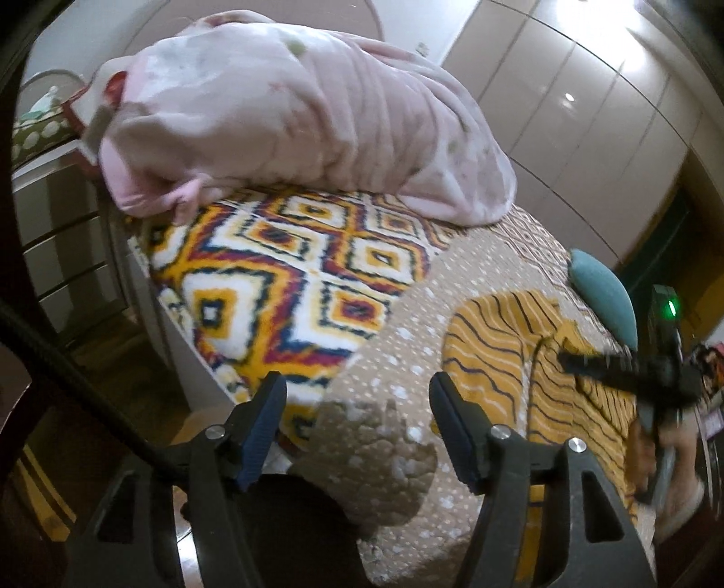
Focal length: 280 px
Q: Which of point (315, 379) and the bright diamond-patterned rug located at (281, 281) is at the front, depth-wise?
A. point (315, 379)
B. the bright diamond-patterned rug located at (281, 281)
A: A
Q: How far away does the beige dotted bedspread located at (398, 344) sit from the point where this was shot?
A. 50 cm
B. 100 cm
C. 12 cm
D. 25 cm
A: D
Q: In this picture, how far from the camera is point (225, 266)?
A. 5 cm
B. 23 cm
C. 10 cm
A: B
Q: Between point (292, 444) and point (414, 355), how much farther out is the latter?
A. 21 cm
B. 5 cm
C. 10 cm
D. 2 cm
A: B
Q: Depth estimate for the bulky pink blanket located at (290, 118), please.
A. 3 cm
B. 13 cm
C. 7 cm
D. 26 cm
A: D
